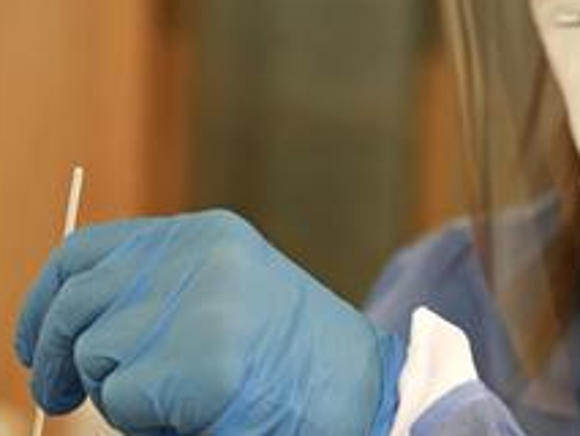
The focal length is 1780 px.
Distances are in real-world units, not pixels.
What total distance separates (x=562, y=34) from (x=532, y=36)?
0.16 ft

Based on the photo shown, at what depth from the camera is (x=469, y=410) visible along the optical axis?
2.64 ft

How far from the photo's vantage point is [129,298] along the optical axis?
84 cm

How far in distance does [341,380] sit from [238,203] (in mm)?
2381

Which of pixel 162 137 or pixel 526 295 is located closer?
pixel 526 295

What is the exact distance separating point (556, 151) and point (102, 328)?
36 cm

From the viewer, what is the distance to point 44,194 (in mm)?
3329

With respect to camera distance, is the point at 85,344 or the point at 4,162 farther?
the point at 4,162

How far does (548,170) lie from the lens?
1093mm

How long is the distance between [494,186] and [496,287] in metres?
0.07

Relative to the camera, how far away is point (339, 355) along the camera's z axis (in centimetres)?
82

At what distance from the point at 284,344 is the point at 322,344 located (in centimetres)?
2

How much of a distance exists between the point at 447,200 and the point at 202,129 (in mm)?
512

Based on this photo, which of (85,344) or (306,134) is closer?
(85,344)

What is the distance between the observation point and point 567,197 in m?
1.09

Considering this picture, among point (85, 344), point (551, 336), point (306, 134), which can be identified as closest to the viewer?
point (85, 344)

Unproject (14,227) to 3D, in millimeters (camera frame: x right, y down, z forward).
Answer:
(-517, 17, 3396)

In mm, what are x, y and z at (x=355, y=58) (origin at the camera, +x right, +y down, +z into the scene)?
(110, -269, 2996)

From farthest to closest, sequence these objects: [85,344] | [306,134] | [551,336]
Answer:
[306,134], [551,336], [85,344]

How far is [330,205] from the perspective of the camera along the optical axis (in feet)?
10.0

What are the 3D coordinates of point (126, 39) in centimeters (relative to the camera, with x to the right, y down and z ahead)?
(-29, -32, 318)

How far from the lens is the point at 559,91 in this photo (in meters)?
1.06

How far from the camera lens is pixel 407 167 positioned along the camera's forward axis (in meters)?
2.96
